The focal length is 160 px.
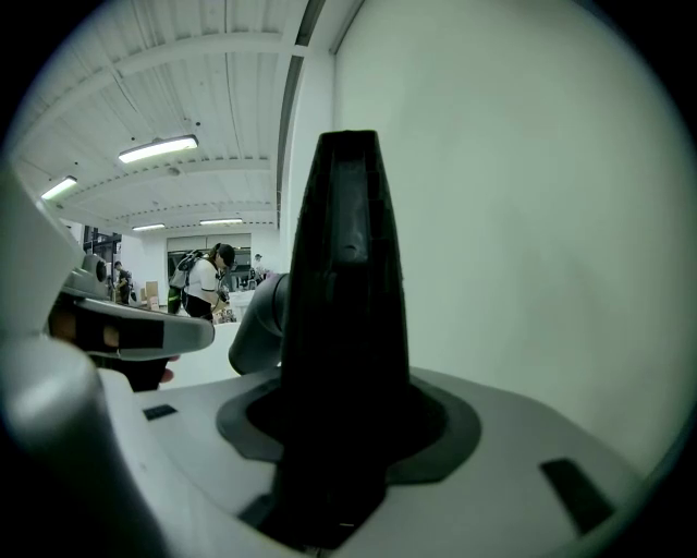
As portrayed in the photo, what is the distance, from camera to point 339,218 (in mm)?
104

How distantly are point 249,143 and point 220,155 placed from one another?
22.37 inches

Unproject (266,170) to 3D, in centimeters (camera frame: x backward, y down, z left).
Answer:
(-219.3, -174.8, 133.1)

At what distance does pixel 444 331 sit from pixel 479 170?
22.2 cm

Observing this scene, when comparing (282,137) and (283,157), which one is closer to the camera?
(282,137)

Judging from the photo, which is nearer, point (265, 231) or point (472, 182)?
point (472, 182)

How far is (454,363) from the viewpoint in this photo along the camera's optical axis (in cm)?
19.8

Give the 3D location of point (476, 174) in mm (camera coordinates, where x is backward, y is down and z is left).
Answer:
(-152, -129, -156)

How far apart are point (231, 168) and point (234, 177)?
53.6 cm

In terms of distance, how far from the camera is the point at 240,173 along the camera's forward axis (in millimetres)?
2327

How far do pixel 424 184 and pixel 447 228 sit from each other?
0.290 ft

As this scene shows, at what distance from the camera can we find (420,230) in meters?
0.253

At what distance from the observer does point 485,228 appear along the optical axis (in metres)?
0.156

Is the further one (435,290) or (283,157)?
(283,157)

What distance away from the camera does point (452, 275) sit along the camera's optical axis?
20.5 cm

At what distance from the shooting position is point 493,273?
0.151 m

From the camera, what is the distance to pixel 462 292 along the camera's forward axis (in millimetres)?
191

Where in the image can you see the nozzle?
[349,317]
